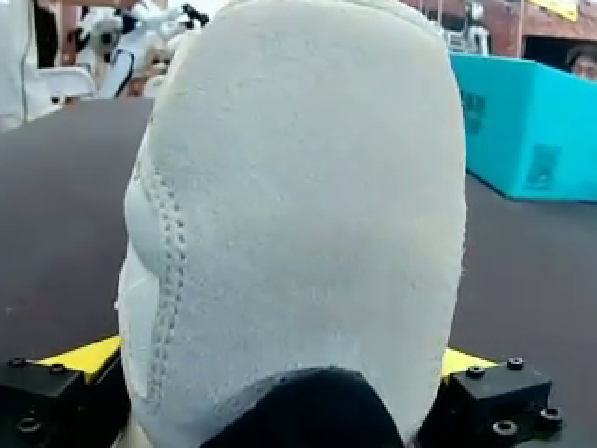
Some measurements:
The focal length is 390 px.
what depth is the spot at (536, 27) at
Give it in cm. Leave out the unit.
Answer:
457.8
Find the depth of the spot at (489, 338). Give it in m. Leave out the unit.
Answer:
0.169
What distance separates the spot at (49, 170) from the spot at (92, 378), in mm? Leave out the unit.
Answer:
329
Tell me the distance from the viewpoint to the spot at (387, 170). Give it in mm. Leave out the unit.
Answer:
61
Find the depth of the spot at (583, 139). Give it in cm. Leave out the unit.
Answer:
34.5
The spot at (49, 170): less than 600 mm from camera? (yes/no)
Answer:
yes
